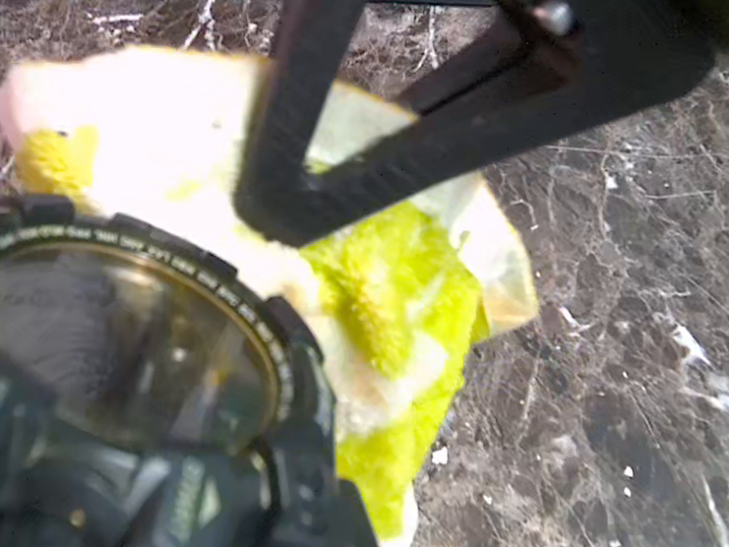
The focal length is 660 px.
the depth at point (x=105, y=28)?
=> Around 47.8 centimetres.
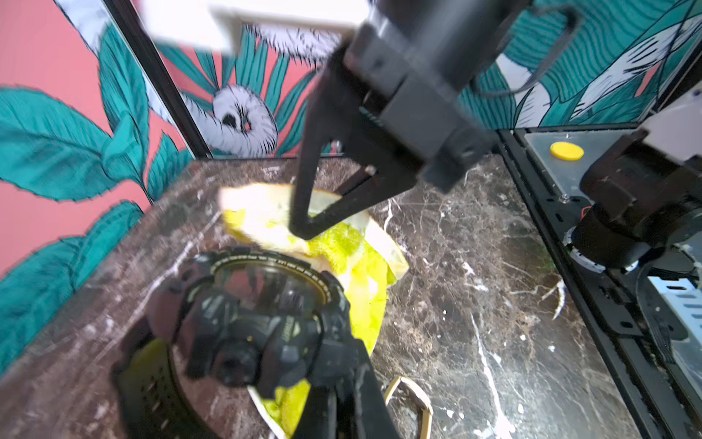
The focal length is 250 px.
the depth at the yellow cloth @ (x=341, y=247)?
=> Around 15.8 centimetres.
